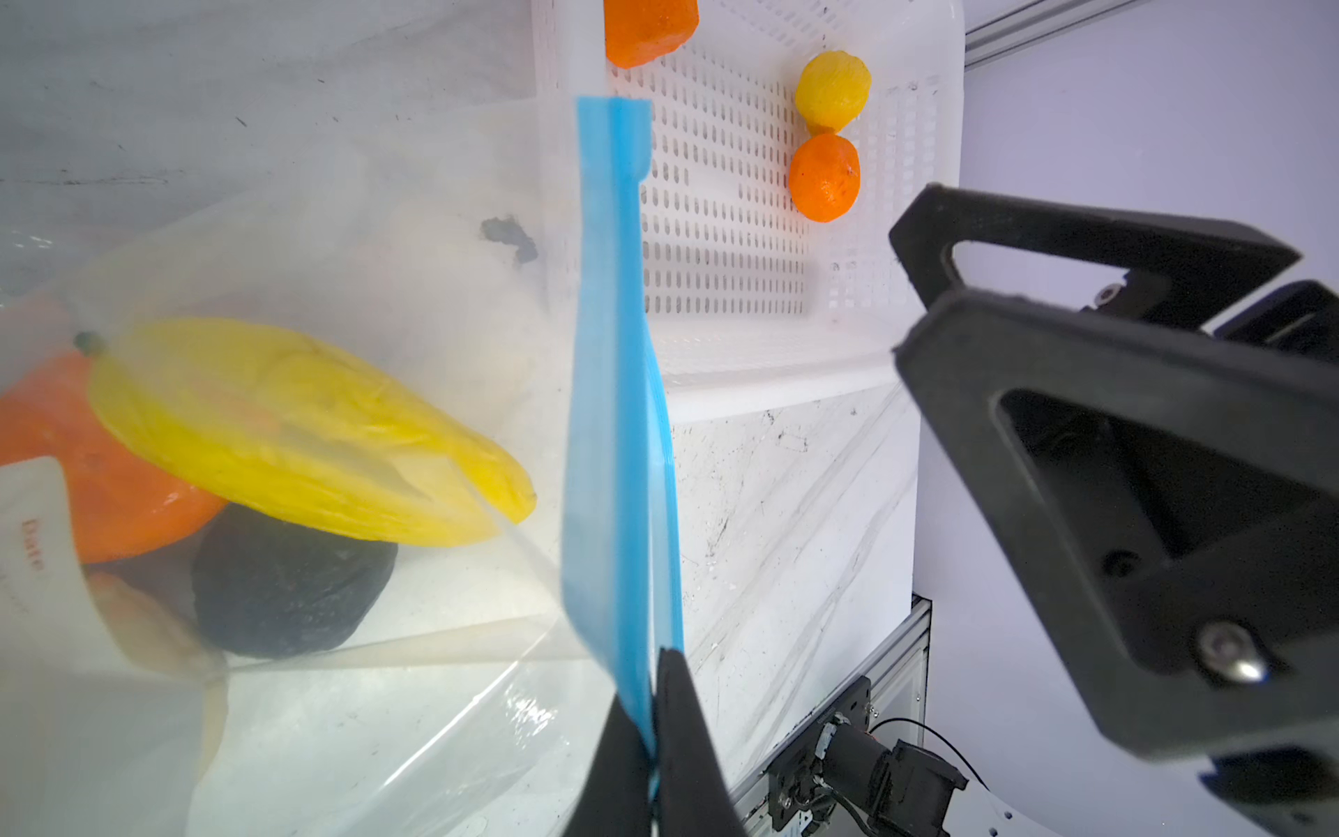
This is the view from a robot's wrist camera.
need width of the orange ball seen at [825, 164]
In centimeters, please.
5.4 cm

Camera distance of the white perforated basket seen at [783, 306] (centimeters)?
41.0 cm

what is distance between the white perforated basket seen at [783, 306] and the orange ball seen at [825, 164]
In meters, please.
0.106 m

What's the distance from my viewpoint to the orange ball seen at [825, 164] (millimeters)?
360 mm

